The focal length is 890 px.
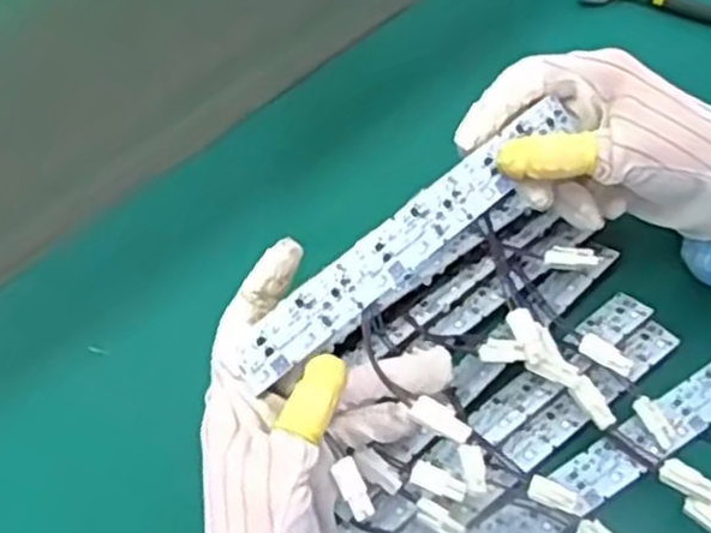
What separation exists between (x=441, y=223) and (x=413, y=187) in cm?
10.6

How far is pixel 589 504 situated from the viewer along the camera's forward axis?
0.420 metres

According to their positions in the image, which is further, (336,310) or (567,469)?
(567,469)

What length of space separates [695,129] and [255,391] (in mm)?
226

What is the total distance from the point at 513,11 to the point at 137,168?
24.2cm

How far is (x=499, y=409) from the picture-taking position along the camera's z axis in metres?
0.440

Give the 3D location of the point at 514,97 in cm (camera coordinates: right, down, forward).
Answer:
(7.4, -7.8, 40.6)

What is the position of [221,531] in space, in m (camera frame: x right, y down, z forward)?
(-0.051, 0.102, 0.347)

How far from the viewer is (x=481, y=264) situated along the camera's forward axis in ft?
1.513

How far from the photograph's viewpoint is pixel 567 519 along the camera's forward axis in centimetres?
41.8

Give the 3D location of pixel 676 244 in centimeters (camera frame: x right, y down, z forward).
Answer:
(16.6, -1.2, 45.2)

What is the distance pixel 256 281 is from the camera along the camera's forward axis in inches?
14.88

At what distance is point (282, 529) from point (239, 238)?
7.94 inches

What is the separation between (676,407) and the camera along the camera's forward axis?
437 millimetres

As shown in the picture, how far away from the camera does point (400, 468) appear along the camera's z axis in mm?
411

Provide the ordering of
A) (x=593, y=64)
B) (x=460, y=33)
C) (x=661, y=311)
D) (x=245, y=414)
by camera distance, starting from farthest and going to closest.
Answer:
(x=460, y=33), (x=661, y=311), (x=593, y=64), (x=245, y=414)

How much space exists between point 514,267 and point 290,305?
14.1 cm

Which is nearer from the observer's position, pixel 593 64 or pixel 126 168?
pixel 593 64

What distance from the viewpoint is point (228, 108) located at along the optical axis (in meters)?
0.527

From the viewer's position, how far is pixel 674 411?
437mm

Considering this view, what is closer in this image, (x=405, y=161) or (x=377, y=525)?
(x=377, y=525)

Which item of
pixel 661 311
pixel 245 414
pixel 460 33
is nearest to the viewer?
pixel 245 414

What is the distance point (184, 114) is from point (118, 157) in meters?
0.047
